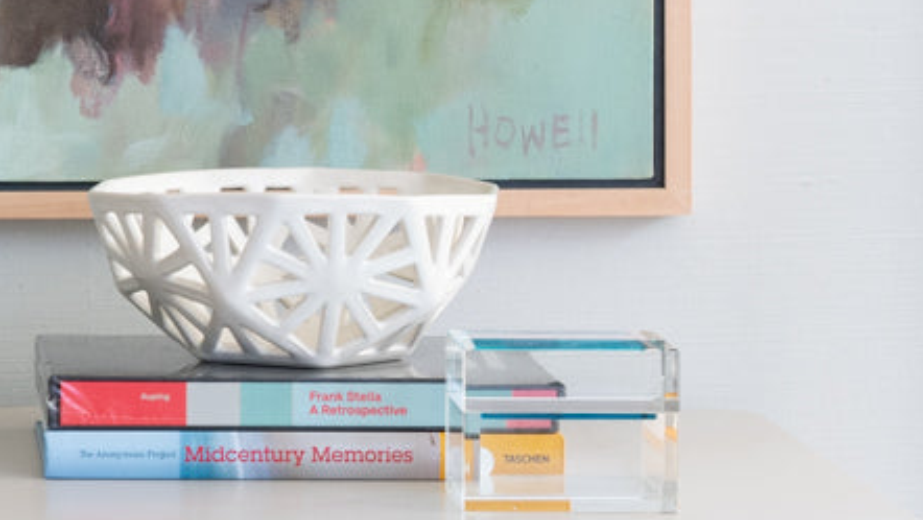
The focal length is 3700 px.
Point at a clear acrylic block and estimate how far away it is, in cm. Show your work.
Position in the image: (560, 422)
Opposite edges: (447, 418), (679, 424)
Size in pixels = sqrt((679 - 447)**2 + (424 - 418)**2) = 232 px
True size ~ 14.2 cm
Distance from the camera = focal length * true size / size in pixels = 3700 * 14.2 / 232 = 226.5 cm
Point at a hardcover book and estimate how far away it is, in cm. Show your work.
Position in the image: (280, 454)
Opposite edges: (44, 450), (560, 454)
Size in pixels = sqrt((560 - 44)**2 + (454 - 450)**2) = 516 px
True size ~ 32.1 cm
Distance from the camera = focal length * true size / size in pixels = 3700 * 32.1 / 516 = 230.2 cm
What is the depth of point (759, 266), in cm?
262.6
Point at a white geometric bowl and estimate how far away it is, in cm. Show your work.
Position in the image: (295, 260)
Opposite edges: (109, 260), (475, 260)
Size in pixels = 475 - 109 = 366 px
True size ~ 23.0 cm
Distance from the camera = focal length * true size / size in pixels = 3700 * 23.0 / 366 = 232.5 cm
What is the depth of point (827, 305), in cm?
262.7
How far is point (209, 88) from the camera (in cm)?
259.6
